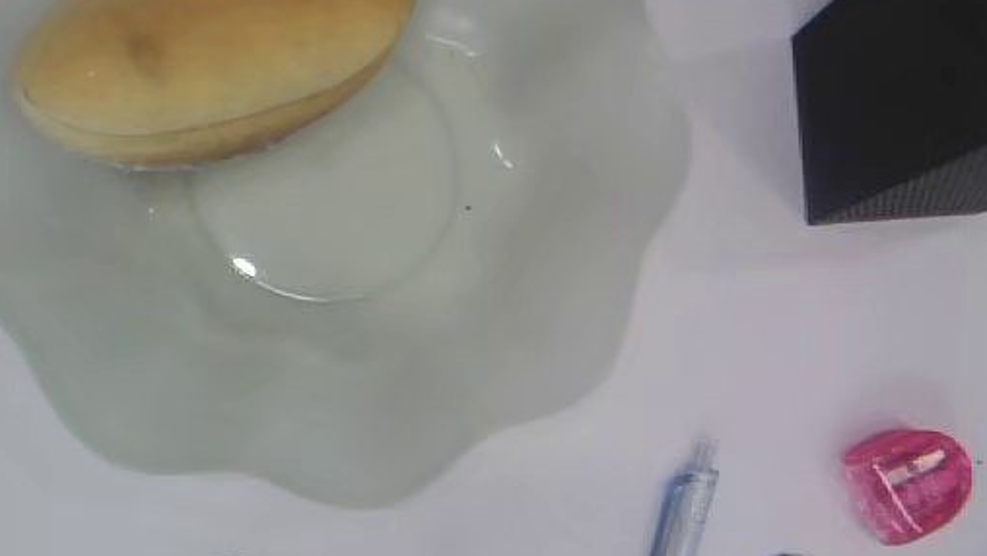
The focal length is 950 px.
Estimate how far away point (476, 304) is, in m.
0.325
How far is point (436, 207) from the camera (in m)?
0.328
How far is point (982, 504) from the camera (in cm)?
35.7
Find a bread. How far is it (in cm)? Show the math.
Pixel: (201, 49)
Edge pixels: (18, 54), (389, 54)
Apparent size = 389 - 18 = 371 px
True size ≈ 10.1 cm
Depth = focal length × true size / apparent size = 950 × 10.1 / 371 = 25.9 cm
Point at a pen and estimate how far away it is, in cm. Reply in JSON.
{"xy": [688, 496], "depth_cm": 33.2}
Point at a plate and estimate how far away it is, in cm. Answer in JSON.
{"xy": [317, 315], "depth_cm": 32.0}
